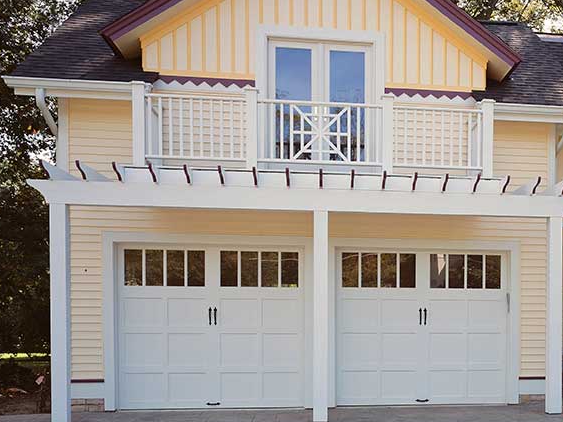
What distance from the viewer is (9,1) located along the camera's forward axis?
11.0 m

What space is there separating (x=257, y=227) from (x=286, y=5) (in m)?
3.07

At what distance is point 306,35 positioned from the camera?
8.53 m

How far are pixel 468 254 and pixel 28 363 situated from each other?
381 inches

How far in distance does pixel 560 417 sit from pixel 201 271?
16.1ft

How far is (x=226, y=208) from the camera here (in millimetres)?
7340

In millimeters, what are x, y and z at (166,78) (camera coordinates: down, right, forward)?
(-1780, -1529, 8445)

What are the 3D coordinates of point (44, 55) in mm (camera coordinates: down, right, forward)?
(-2106, -3182, 8607)

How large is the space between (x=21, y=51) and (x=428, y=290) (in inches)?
325

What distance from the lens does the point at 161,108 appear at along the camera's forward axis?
25.2 feet

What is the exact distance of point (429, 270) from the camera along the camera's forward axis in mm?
8735

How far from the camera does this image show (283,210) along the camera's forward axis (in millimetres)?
7467

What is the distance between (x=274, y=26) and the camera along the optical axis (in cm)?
849

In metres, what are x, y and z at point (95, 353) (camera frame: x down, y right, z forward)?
(1.84, -2.40, 8.45)

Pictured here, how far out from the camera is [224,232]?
8506mm

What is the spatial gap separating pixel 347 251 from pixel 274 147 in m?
1.83

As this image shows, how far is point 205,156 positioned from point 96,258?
205 cm

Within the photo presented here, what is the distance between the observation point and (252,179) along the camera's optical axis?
7.41m
